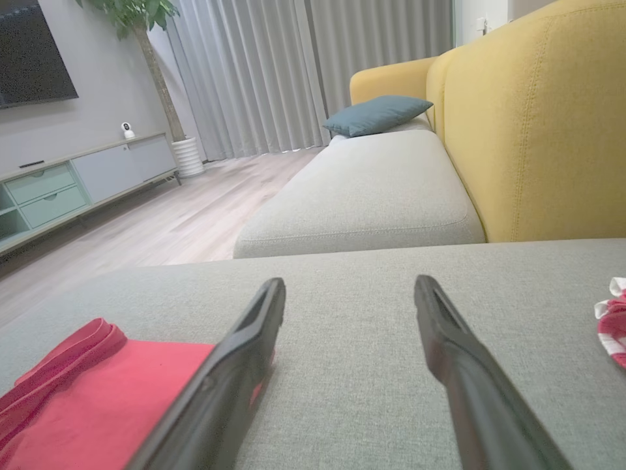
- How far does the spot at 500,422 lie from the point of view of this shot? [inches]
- Depth: 2.2 inches.
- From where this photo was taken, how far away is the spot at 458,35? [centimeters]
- 276.0 centimeters, roughly.
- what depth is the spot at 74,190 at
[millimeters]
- I'd say 2274 millimeters.
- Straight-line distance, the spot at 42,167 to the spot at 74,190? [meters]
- roughly 0.225 meters
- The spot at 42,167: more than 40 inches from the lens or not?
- Yes.
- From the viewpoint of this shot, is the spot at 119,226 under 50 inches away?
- No.
